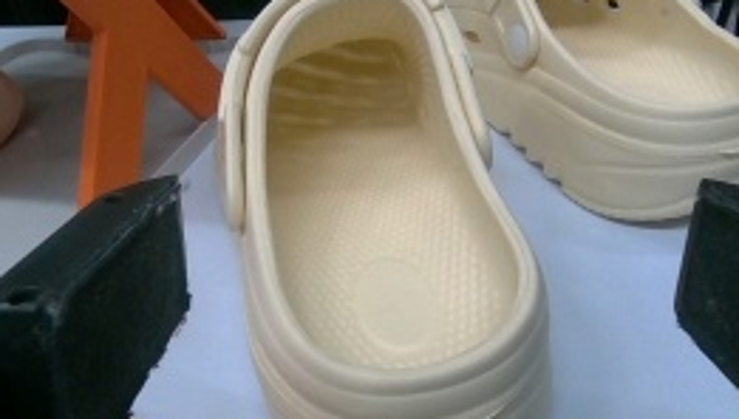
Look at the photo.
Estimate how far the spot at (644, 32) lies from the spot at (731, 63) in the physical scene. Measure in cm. 6.5 cm
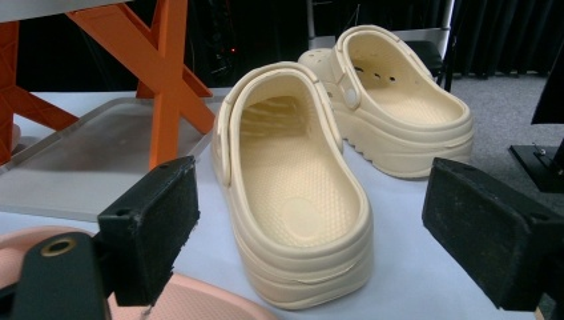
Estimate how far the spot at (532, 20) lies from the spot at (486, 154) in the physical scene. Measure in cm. 112.2 cm
